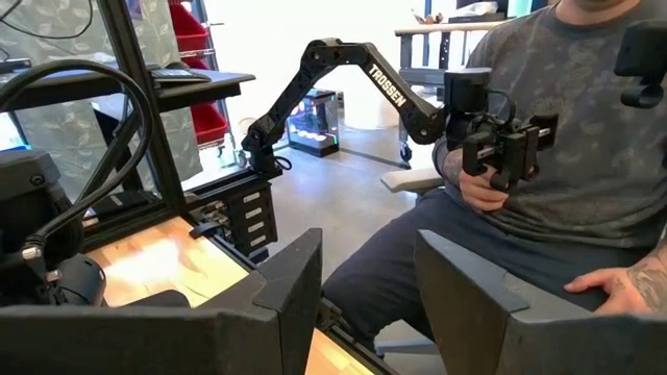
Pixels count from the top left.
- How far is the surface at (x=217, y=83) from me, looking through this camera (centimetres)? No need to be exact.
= 122
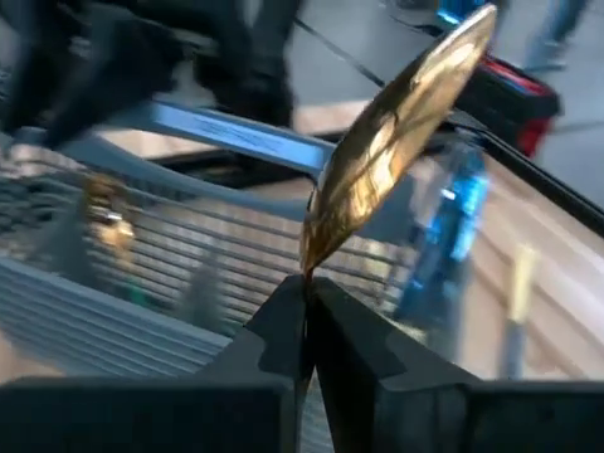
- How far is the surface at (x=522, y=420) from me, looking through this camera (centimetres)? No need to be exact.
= 4
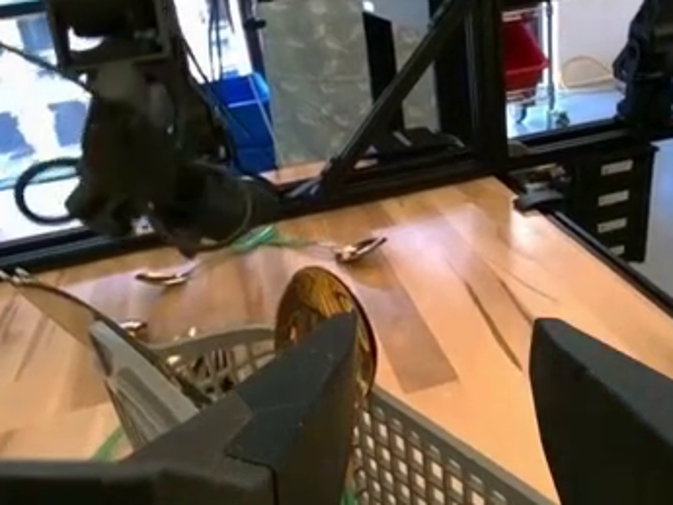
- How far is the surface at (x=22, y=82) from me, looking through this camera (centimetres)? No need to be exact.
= 325
